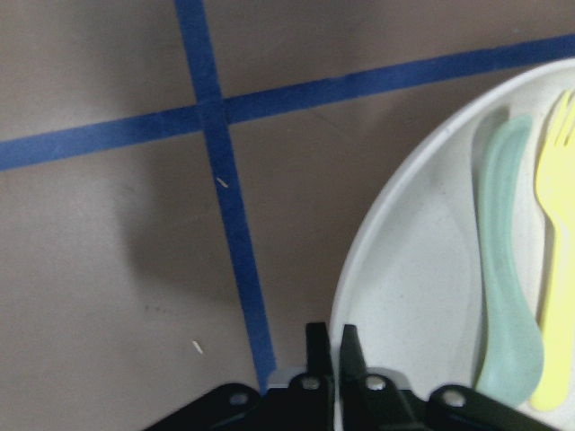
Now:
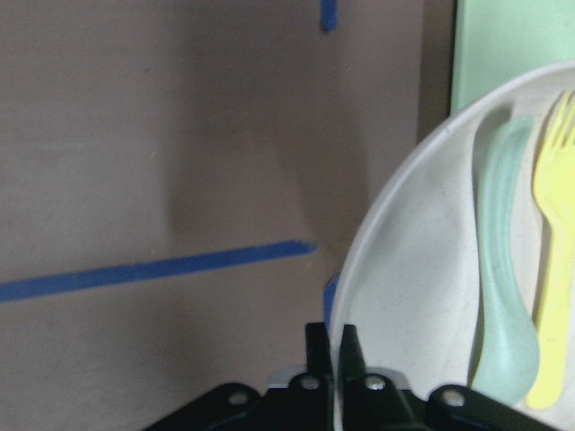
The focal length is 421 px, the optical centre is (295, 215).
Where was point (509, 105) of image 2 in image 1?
moved
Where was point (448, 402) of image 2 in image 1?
on the gripper
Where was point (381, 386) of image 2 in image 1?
on the gripper
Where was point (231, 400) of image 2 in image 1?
on the gripper
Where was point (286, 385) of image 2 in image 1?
on the gripper
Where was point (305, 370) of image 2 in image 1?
on the gripper
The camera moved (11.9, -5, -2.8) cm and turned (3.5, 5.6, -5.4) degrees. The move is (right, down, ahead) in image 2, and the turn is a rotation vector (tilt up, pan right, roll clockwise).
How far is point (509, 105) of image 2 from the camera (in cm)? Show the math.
Same point in image 1: it moved, so can't triangulate
Depth ~ 17.3 cm
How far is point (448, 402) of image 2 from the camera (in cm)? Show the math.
Same point in image 1: it moves with the camera, so can't triangulate
Depth ~ 10.4 cm
